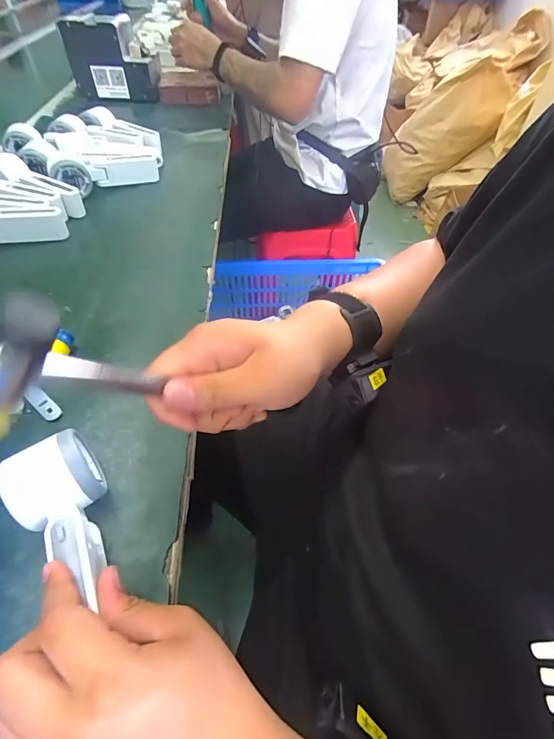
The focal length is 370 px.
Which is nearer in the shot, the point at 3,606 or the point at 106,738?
the point at 106,738

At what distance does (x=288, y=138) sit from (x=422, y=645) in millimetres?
1081

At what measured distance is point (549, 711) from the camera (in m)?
0.138

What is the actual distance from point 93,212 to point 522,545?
0.659 m

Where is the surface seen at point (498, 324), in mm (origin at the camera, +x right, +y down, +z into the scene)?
(130, -27, 215)

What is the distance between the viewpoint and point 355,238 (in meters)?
1.091

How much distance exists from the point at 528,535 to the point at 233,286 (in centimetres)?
99.2

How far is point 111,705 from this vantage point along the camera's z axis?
0.161m

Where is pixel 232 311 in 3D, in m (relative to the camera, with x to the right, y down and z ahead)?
(-0.148, -0.192, 1.209)

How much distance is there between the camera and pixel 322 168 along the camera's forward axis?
0.927 metres

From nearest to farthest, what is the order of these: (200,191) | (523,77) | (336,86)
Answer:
(200,191)
(336,86)
(523,77)

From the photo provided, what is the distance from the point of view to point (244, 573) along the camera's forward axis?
88.8 centimetres

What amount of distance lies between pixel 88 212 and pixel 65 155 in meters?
0.100

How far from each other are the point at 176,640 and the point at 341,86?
3.396ft

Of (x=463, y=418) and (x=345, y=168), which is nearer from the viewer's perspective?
(x=463, y=418)

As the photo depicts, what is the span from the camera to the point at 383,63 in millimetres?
805

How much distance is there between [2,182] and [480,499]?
0.688 metres

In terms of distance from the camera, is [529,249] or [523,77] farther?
[523,77]

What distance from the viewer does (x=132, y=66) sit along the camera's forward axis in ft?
2.782

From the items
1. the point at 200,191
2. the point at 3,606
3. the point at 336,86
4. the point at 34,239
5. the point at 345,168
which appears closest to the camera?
the point at 3,606

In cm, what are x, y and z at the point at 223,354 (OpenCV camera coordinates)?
(-3.4, -0.9, 23.2)

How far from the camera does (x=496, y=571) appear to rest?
17.6 cm

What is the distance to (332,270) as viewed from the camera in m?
1.084
